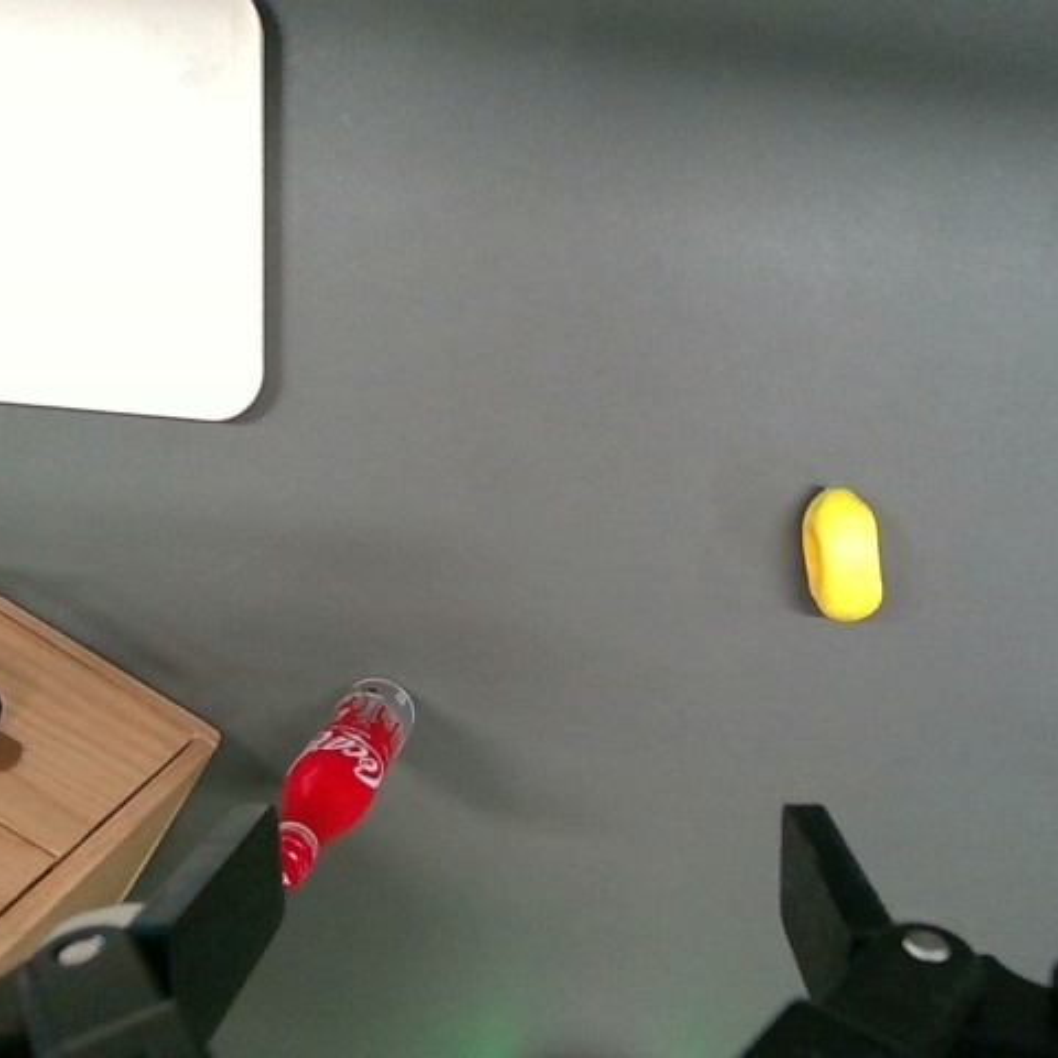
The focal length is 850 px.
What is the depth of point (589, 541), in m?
0.57
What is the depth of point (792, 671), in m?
0.59
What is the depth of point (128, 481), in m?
0.58
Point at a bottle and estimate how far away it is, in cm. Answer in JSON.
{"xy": [331, 783], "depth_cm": 48.9}
